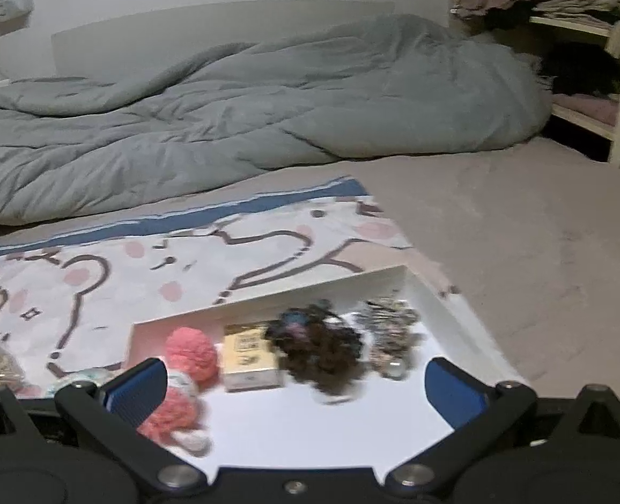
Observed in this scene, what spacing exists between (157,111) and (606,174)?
1118mm

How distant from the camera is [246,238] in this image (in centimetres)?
59.4

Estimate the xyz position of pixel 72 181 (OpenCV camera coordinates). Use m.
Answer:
(-0.493, -0.150, 0.717)

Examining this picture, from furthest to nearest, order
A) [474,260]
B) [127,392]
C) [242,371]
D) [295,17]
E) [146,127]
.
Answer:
1. [295,17]
2. [146,127]
3. [474,260]
4. [242,371]
5. [127,392]

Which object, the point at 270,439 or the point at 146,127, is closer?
the point at 270,439

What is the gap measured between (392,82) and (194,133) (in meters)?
0.529

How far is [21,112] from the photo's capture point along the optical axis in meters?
0.821

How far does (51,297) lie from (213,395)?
0.320 meters

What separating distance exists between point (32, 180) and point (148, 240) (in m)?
0.379

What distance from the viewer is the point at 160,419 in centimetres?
29.5

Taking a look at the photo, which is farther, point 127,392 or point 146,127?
point 146,127

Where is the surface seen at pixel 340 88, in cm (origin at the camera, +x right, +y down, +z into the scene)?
(7.9, -41.6, 95.8)

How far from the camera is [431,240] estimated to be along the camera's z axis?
1.957 feet

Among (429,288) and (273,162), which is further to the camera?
(273,162)

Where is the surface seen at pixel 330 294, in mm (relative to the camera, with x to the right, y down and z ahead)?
(22, 46, 435)

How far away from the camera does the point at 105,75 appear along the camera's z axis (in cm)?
107.6

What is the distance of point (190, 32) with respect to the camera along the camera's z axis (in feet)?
3.572

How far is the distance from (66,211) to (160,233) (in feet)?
0.910

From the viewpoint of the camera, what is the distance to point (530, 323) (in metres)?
0.432

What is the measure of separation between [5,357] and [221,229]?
0.375 meters

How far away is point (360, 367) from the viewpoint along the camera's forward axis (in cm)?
38.0

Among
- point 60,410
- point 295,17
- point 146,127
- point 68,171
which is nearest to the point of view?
point 60,410

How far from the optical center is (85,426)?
6.4 centimetres
